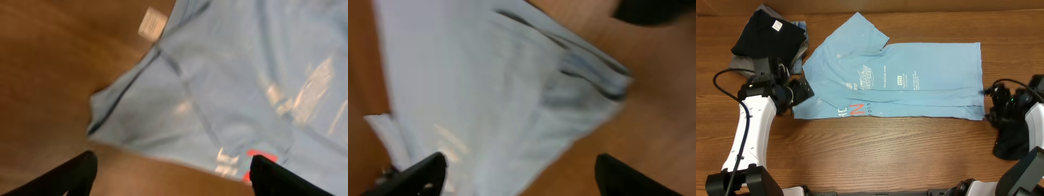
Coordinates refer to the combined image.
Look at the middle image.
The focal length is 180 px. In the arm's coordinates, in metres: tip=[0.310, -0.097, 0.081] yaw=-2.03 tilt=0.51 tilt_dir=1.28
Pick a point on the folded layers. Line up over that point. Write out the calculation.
Folded layers: pixel (511, 92)
Going straight down, the gripper lands at: (568, 92)
Gap right in the image ≈ -0.064 m
Gap up in the image ≈ -0.018 m
Image right, in the arm's axes = (cos(yaw), sin(yaw)) = (cos(-2.03), sin(-2.03)) = (-0.443, -0.896)
Image up, in the arm's axes = (-sin(yaw), cos(yaw)) = (0.896, -0.443)
Move = gap right × image right + gap up × image up = -0.064 × (-0.443, -0.896) + (-0.018) × (0.896, -0.443) = (0.012, 0.065) m
Goal = tip + move = (0.310, -0.097) + (0.012, 0.065) = (0.322, -0.032) m
Distance to move = √(0.012² + 0.065²) = 0.066 m
Lined up to begin with (within 0.02 m)? 0.066 ≥ 0.02, so no
